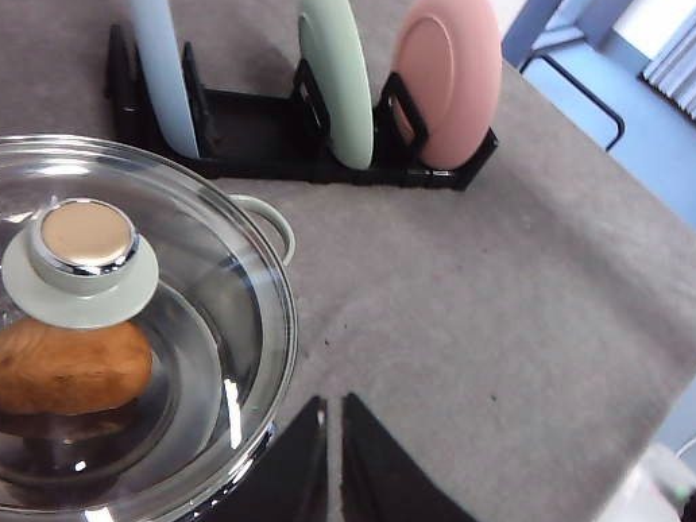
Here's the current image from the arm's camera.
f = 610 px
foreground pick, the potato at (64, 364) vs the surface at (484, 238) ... potato at (64, 364)
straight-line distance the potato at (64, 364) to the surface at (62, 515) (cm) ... 10
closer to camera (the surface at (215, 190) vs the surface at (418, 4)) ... surface at (215, 190)
